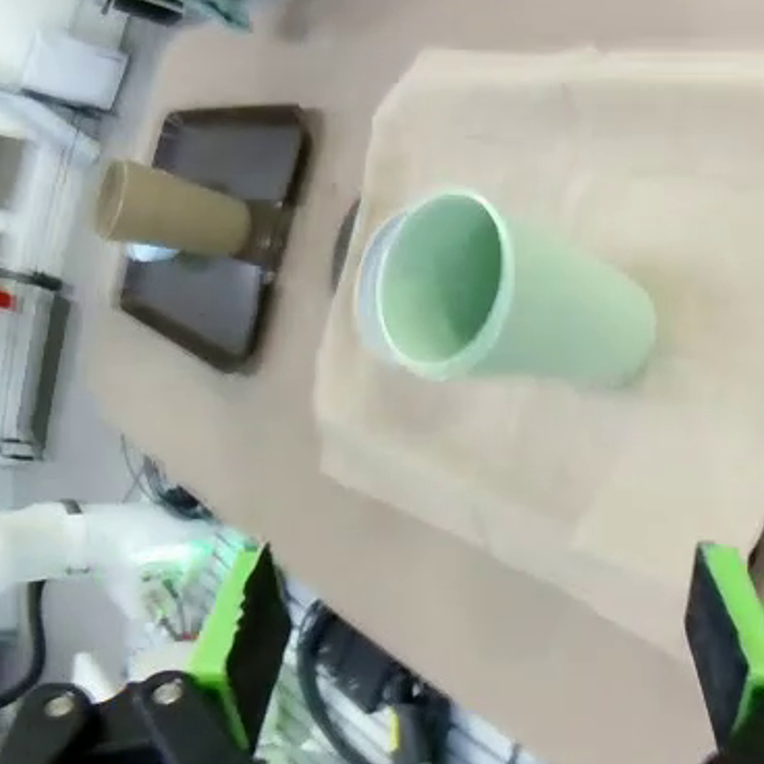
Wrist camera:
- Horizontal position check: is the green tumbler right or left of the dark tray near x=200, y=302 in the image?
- Right.
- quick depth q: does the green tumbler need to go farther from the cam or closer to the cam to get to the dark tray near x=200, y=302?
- Farther.
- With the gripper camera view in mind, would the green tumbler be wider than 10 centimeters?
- No.
